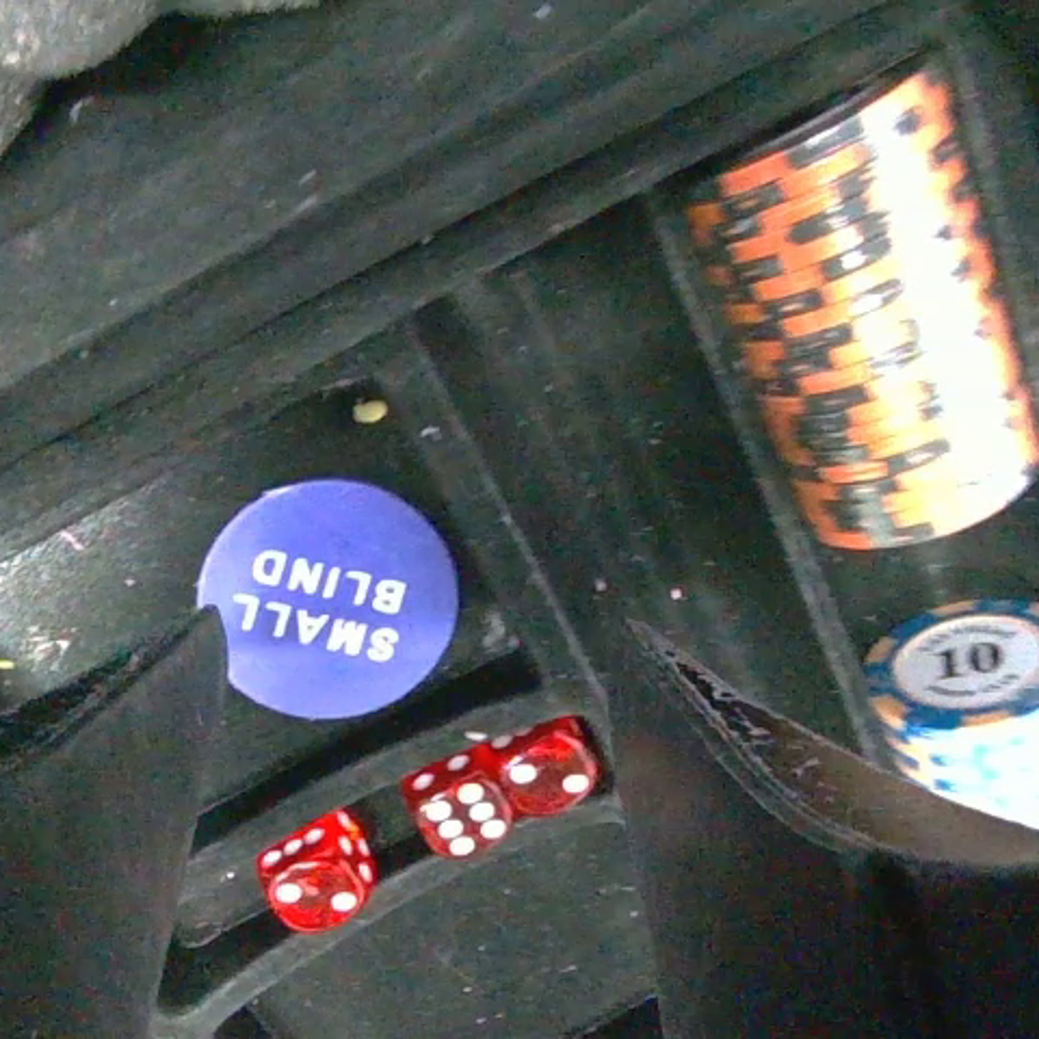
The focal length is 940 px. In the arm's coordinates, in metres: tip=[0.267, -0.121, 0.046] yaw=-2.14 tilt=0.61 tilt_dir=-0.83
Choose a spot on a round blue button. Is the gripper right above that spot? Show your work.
Round blue button: at (330, 585)
Where the gripper would land: (394, 579)
Error right in the picture ~ -0.012 m
Error up in the picture ~ -0.001 m
Picture right, in the arm's axes = (cos(yaw), sin(yaw)) = (cos(-2.14), sin(-2.14)) = (-0.539, -0.842)
Picture up, in the arm's axes = (-sin(yaw), cos(yaw)) = (0.842, -0.539)
Move = error right * picture right + error up * picture up = -0.012 * (-0.539, -0.842) + (-0.001) * (0.842, -0.539) = (0.006, 0.011) m
Target = tip + move = (0.267, -0.121) + (0.006, 0.011) = (0.273, -0.110) m
Distance to move = sqrt(0.006**2 + 0.011**2) = 0.013 m
Lined up (within 0.02 m)? 0.013 < 0.02, so yes
